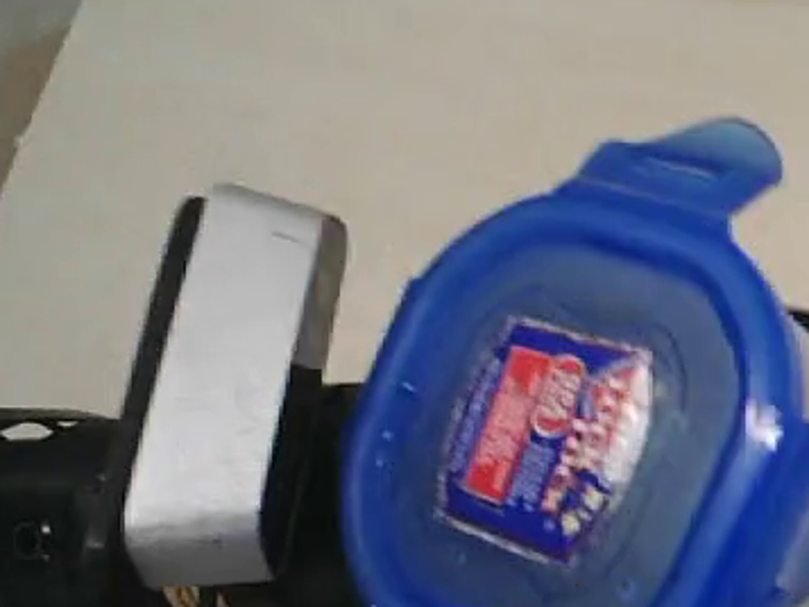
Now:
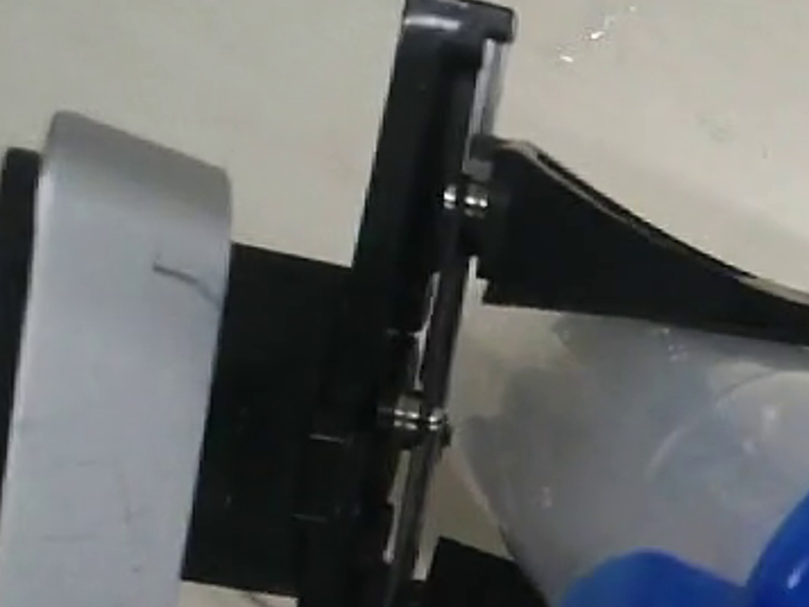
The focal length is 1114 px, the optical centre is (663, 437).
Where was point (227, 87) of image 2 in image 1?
hidden
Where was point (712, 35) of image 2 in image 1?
[780, 260]
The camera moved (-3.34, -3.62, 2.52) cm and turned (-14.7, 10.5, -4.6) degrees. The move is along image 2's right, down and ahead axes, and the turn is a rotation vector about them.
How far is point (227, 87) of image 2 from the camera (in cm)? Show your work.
In image 1: hidden, so can't triangulate
Depth by eye ≈ 37.2 cm
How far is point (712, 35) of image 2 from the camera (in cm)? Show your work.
In image 1: (780, 260)
Lens distortion: small
Without the rotation = (780, 260) rotated by (14.7, -10.5, 4.6) degrees = (602, -49)
Disparity in x = 602 - 712 = -110 px
Pixels from centre = 602 - 663 = -61 px
Depth = (focal length × move right - pixels from centre × move ahead) / disparity = (1114 × (-3.34) - (-61) × 2.52) / (-110) = (-3720.76 - (-153.72)) / (-110) = -3567.04 / (-110) = 32.4 cm
